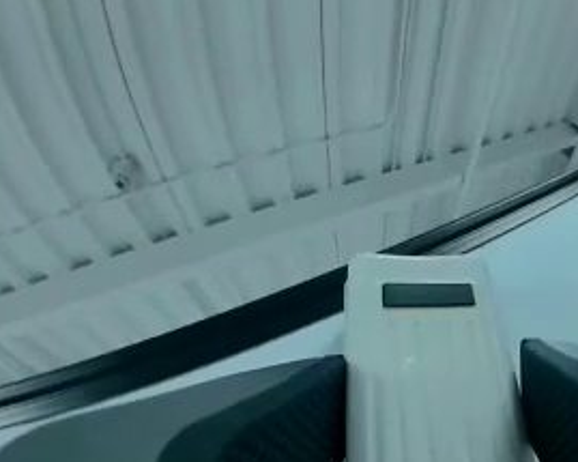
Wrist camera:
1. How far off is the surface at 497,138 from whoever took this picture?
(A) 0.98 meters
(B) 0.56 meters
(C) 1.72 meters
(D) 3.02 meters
(C)
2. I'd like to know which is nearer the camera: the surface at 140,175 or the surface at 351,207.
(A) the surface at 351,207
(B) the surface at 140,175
(B)
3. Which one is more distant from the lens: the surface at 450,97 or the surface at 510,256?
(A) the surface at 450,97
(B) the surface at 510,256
(A)
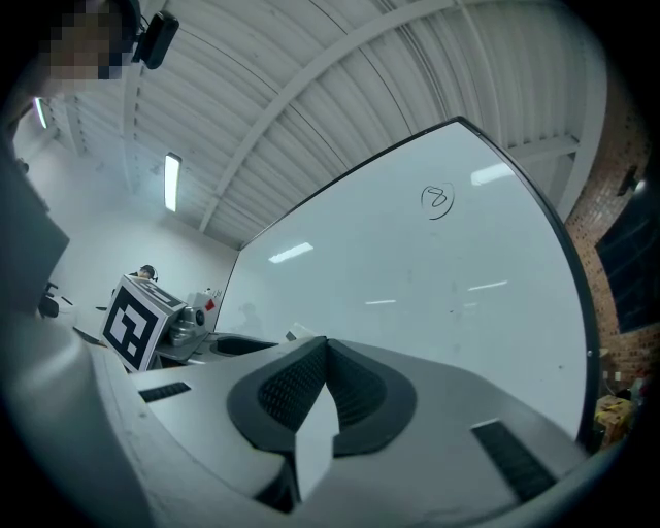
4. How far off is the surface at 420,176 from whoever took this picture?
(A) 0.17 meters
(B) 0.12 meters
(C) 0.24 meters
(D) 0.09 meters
(C)
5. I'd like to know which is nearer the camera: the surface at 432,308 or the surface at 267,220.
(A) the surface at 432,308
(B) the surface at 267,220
(A)
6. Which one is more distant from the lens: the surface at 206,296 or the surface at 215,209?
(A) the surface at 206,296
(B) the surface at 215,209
(B)
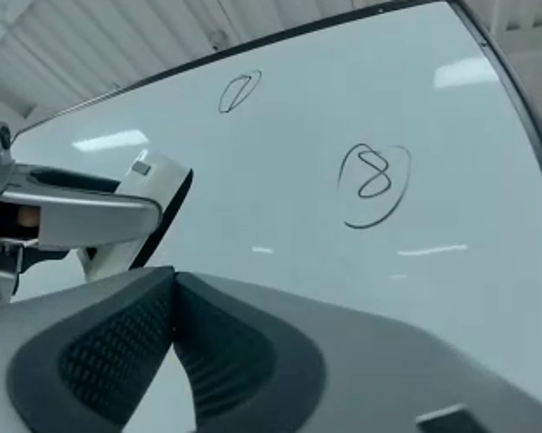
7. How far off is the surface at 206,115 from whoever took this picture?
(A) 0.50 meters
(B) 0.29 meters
(B)
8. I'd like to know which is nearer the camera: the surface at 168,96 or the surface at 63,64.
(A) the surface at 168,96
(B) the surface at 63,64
(A)
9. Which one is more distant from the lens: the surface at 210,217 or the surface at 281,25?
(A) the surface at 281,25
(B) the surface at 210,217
(A)
